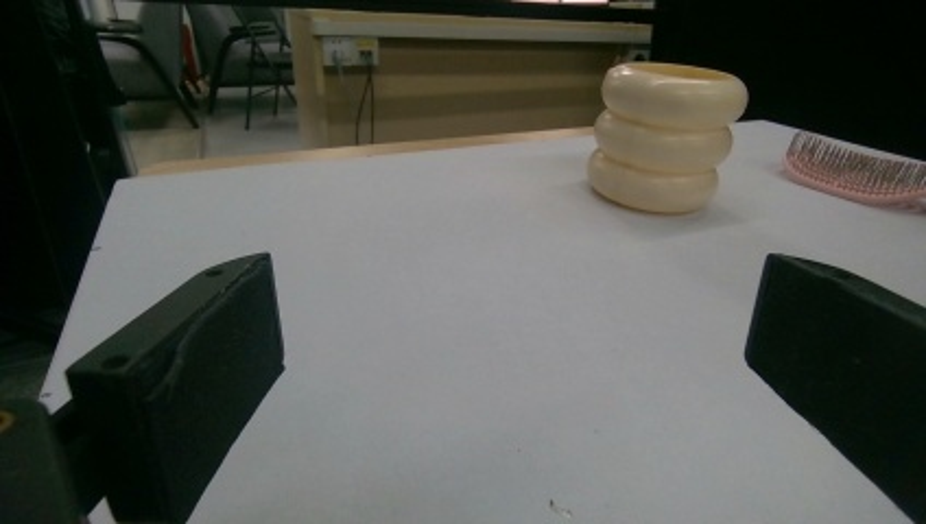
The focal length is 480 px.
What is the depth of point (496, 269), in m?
0.285
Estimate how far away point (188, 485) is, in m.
0.064
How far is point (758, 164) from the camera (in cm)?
50.3
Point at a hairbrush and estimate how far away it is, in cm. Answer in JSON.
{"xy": [857, 169], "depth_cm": 44.4}
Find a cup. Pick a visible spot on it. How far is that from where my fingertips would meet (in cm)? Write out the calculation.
Where the fingertips would meet: pixel (504, 270), depth ≈ 11.2 cm
Cup: pixel (665, 136), depth ≈ 33.7 cm
Forward = object depth - fingertip depth = 33.7 - 11.2 = 22.5 cm
Right of the fingertips ≈ 13.5 cm
Down from the fingertips ≈ -9.2 cm
Straight-line distance = √(forward² + right² + down²) = √(22.5² + 13.5² + (-9.2)²) = 27.8 cm
